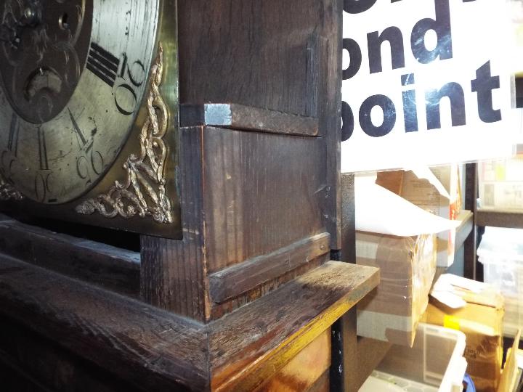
Check whether the distance from the camera to the white paper seen at (392,212) exceeds 200 cm.
Answer: no
Say which is more distant from the camera: the plastic storage container seen at (425,362) or the brown box seen at (395,285).
Answer: plastic storage container
whats closer to the camera pixel (402,45) or pixel (118,214)
Answer: pixel (118,214)
how far away is the plastic storage container seen at (425,362) from the white paper seen at (392,212)
[cm] Roughly is fine. Number only.
Answer: 55
How far back from the lens is pixel (237,310)? [cm] Roughly is fine. Number only.
Answer: 61
Where along the depth axis is pixel (16,173), counting from the camera? [cm] Roughly is fine. Number only.
Answer: 80
Distance between the brown box seen at (395,285) and pixel (237,310) please
[cm] Roughly is fine. Number only.
Answer: 38
